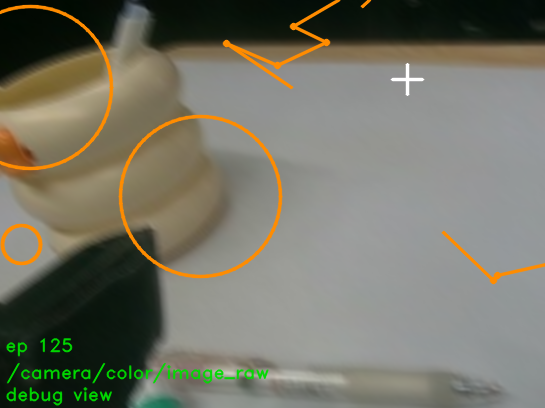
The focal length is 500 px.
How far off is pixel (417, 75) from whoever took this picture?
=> 0.398 meters
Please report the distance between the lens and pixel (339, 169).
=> 0.314 meters
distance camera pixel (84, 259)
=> 0.079 meters
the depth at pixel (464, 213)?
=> 0.242 meters
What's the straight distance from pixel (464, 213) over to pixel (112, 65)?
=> 0.194 meters
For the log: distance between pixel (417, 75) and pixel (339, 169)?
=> 0.141 meters
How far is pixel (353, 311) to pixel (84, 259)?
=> 0.153 meters
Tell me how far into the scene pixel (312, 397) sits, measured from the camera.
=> 0.182 meters
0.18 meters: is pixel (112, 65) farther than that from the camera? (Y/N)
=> Y
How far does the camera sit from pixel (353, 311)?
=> 0.213 meters
